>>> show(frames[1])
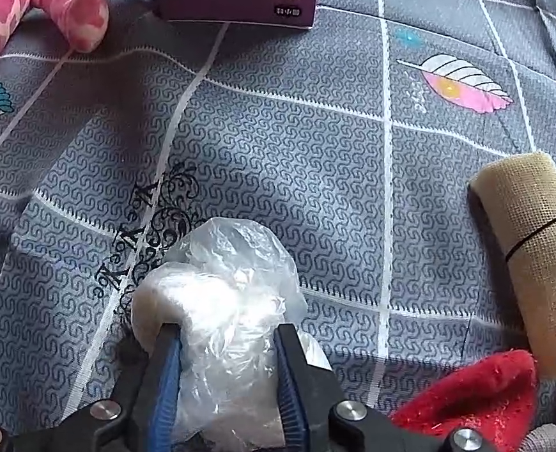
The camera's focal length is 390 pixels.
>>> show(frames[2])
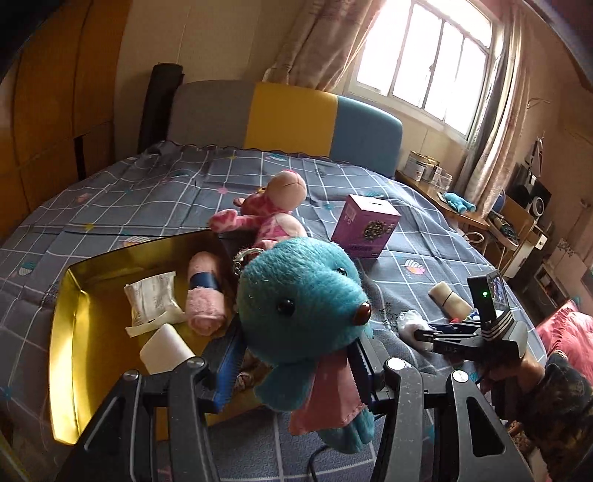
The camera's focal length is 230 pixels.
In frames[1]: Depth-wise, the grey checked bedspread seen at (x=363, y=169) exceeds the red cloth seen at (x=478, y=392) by 7 cm.
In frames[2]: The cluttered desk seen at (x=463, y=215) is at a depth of 95 cm.
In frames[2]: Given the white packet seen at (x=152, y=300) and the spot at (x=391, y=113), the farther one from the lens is the spot at (x=391, y=113).
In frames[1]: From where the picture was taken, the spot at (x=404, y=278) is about 16 cm away.
